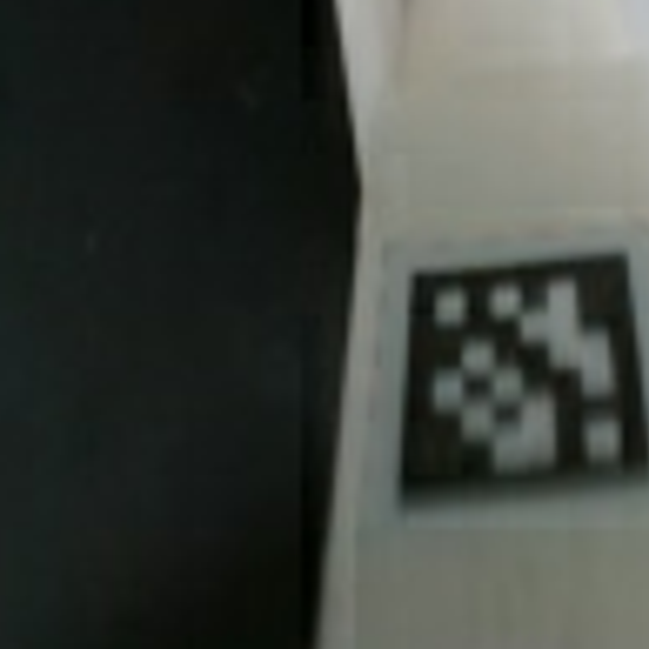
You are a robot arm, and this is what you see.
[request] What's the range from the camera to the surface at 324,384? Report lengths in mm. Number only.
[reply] 164
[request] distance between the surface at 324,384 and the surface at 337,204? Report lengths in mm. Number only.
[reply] 17
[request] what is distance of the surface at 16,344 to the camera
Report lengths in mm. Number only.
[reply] 170
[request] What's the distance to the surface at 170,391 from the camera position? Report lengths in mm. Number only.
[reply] 168
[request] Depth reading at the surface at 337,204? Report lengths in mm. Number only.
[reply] 157
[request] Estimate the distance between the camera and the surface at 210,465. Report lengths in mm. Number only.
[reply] 170
